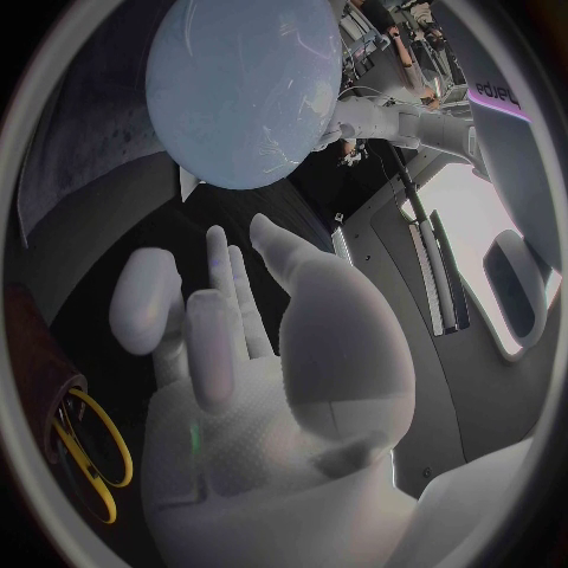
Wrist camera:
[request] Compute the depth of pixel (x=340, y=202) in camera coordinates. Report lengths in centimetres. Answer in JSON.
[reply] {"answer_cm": 256.3}
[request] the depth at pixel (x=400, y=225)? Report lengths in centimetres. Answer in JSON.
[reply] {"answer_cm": 159.5}
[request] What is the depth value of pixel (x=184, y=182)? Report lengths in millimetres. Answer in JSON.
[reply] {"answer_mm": 321}
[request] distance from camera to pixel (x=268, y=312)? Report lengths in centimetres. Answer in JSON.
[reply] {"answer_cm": 90.2}
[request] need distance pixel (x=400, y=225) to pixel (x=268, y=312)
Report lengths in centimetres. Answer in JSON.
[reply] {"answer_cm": 187.0}
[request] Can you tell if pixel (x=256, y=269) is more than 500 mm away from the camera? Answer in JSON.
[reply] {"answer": true}
